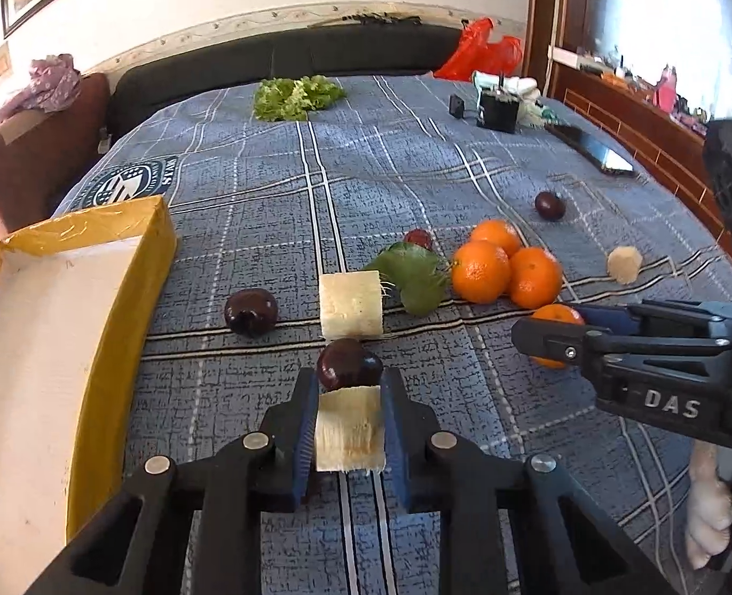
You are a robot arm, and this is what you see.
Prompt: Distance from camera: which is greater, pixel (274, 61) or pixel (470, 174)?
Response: pixel (274, 61)

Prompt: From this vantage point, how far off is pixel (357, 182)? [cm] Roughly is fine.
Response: 26cm

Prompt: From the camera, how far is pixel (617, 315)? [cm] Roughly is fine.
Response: 14cm

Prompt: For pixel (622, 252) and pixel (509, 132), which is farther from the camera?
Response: pixel (509, 132)

